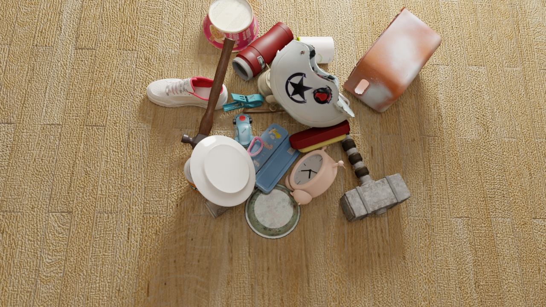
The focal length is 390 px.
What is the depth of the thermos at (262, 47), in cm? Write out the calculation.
Edges: (236, 73), (290, 29)
Actual size parallel to the image plane: about 21.4 cm
Size in the image = sqrt((290 - 236)^2 + (73 - 29)^2) = 70 px
Depth = focal length * actual size / size in the image = 390 * 21.4 / 70 = 119.2 cm
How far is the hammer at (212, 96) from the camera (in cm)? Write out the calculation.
Edges: (234, 40), (189, 143)
Actual size parallel to the image plane: about 31.1 cm
Size in the image = sqrt((234 - 189)^2 + (143 - 40)^2) = 112 px
Depth = focal length * actual size / size in the image = 390 * 31.1 / 112 = 108.3 cm
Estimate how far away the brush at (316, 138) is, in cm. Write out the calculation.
Edges: (290, 145), (350, 126)
Actual size parallel to the image plane: about 17.6 cm
Size in the image = sqrt((350 - 290)^2 + (145 - 126)^2) = 63 px
Depth = focal length * actual size / size in the image = 390 * 17.6 / 63 = 109.0 cm
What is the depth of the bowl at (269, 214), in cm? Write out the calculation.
Edges: (244, 211), (300, 211)
Actual size parallel to the image plane: about 15.5 cm
Size in the image = 300 - 244 = 56 px
Depth = focal length * actual size / size in the image = 390 * 15.5 / 56 = 107.9 cm
